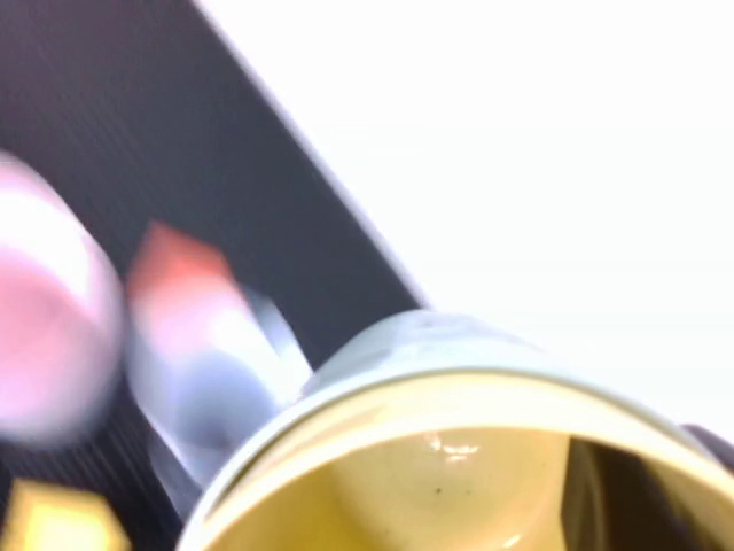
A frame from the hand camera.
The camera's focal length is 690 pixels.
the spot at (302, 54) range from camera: 18.3 inches
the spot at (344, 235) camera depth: 17.0 inches
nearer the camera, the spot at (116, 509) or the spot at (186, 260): The spot at (116, 509)
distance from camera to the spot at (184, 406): 14.4 inches
